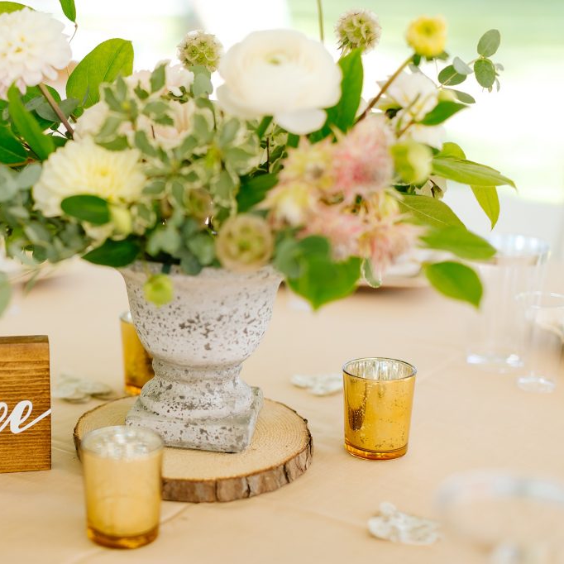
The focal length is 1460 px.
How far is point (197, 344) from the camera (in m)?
1.122
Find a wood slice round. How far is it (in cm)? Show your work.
Location: (222, 468)
Edges: (76, 445), (310, 461)
Size in the image = sqrt((310 - 76)^2 + (461 - 445)^2) = 235 px
Physical size: about 18.1 cm
Depth = focal length * physical size / size in the image = 1460 * 18.1 / 235 = 112.5 cm
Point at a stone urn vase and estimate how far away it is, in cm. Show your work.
Location: (202, 354)
Edges: (195, 447), (207, 270)
Size in the image = sqrt((207 - 195)^2 + (447 - 270)^2) = 177 px
Physical size: about 13.9 cm
Depth = focal length * physical size / size in the image = 1460 * 13.9 / 177 = 114.7 cm
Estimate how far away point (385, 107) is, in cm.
109.6
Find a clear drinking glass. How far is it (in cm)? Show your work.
Location: (504, 303)
Edges: (487, 368), (523, 236)
Size in the image = sqrt((523 - 487)^2 + (368 - 236)^2) = 137 px
Physical size: about 13.4 cm
Depth = focal length * physical size / size in the image = 1460 * 13.4 / 137 = 142.8 cm
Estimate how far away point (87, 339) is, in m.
1.517
